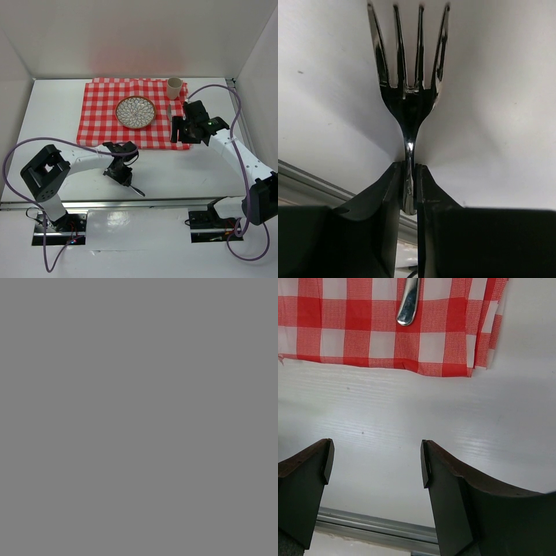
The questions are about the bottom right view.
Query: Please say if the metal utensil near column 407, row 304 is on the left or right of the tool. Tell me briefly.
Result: Right.
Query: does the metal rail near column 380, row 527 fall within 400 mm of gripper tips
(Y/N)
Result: Y
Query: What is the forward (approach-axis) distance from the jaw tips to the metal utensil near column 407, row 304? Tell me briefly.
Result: About 154 mm along the axis.
